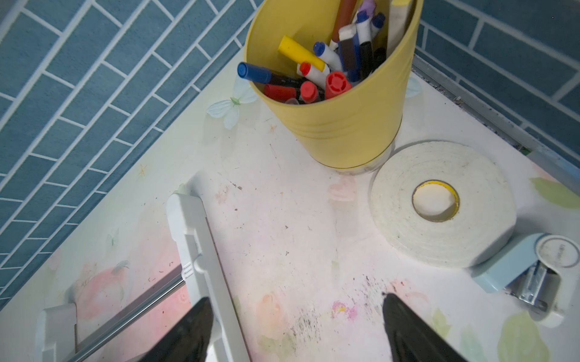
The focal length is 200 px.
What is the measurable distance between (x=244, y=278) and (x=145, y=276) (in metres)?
0.22

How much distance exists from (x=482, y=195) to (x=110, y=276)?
2.029 feet

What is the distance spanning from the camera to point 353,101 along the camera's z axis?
11.8 cm

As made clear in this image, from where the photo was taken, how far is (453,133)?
22.4 centimetres

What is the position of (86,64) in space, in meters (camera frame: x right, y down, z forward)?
(-0.334, -0.187, 0.329)

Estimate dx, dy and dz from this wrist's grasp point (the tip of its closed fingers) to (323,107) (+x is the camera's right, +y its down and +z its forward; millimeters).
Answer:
(17, -94, 23)

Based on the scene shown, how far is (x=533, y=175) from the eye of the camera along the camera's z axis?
0.19 m

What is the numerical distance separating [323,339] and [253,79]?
0.25m

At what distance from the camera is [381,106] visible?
0.14 meters

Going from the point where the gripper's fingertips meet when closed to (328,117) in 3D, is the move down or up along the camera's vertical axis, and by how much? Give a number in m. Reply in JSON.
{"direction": "up", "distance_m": 0.092}

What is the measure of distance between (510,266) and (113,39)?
0.57 metres

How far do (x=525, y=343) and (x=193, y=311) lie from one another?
262mm

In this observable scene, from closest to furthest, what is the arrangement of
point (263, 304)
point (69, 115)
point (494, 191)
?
1. point (494, 191)
2. point (263, 304)
3. point (69, 115)

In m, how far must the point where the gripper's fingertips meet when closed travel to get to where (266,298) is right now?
0.19

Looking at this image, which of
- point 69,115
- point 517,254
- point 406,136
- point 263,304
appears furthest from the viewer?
point 69,115

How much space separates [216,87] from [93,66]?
0.19 metres

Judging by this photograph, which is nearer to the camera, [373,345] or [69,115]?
[373,345]

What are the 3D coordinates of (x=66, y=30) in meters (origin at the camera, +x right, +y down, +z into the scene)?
(-0.326, -0.211, 0.294)

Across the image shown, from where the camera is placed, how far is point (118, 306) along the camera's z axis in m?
0.38

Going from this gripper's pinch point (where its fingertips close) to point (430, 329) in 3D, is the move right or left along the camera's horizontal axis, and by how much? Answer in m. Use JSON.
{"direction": "right", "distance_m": 0.047}

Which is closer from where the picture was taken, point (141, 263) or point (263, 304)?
point (263, 304)

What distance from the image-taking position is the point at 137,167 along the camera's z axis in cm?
45.8

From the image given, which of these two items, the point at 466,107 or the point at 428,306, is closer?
the point at 428,306

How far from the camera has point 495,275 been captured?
0.572 ft

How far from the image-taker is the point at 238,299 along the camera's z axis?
0.28m

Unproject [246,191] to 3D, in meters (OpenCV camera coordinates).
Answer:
(-0.072, 0.006, 0.317)

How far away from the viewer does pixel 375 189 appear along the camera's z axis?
23.9cm
